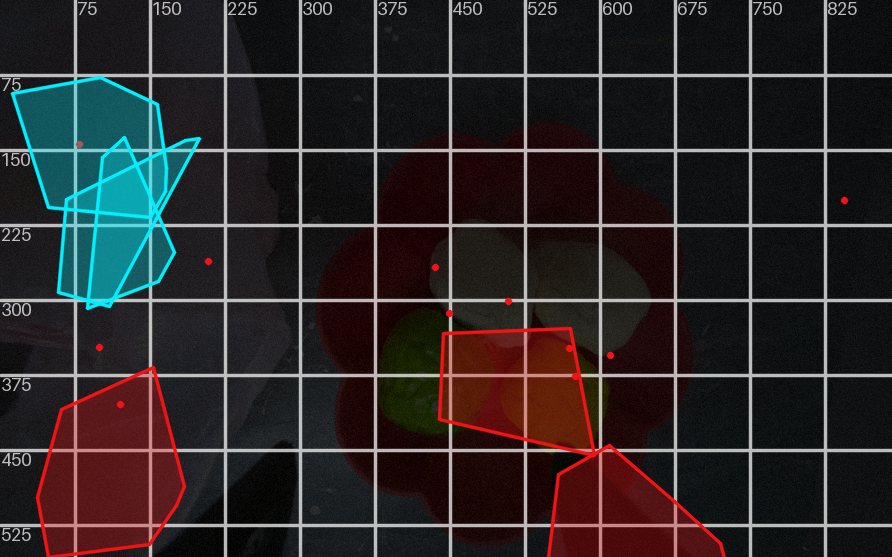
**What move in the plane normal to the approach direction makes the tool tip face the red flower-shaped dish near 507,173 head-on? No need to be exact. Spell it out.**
Right by six centimetres, up by five centimetres

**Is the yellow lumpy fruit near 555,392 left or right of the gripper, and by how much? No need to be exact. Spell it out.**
Right by eight centimetres

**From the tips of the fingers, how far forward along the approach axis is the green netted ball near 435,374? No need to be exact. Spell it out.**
Seven centimetres

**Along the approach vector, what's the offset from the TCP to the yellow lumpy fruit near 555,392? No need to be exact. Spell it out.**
Eight centimetres

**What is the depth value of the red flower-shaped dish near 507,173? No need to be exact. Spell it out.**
Twenty-two centimetres

